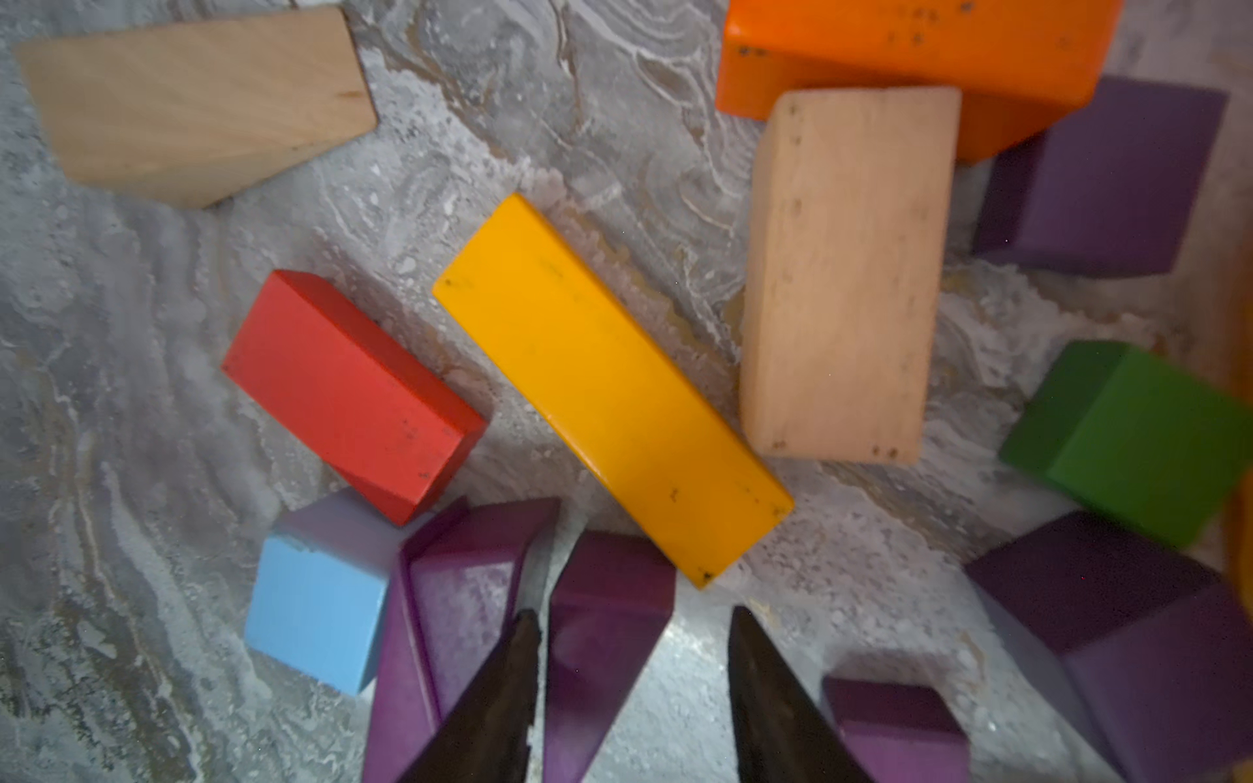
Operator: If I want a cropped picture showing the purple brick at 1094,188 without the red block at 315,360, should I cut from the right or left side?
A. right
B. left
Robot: B
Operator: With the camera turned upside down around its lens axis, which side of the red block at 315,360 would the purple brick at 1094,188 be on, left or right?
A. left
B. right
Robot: A
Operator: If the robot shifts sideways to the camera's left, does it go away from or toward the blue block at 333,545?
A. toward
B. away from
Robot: A
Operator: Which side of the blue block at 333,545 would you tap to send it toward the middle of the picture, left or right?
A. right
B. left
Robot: B
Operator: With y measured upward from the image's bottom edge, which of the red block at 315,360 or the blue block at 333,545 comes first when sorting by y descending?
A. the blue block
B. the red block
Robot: B
